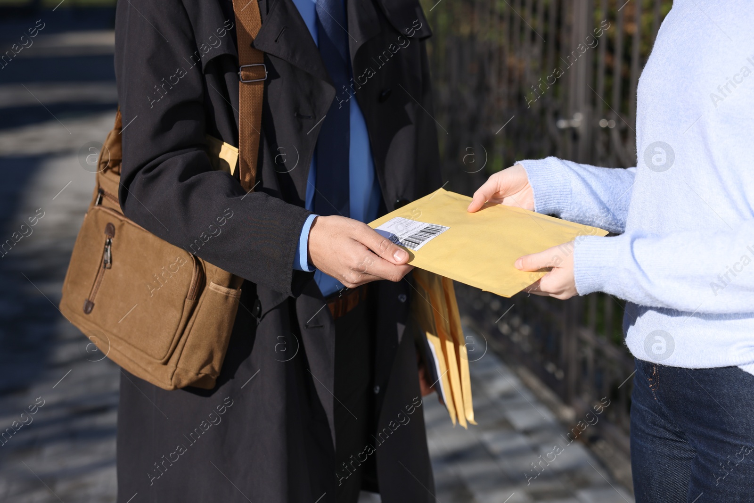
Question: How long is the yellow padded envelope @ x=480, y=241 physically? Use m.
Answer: 0.28 m

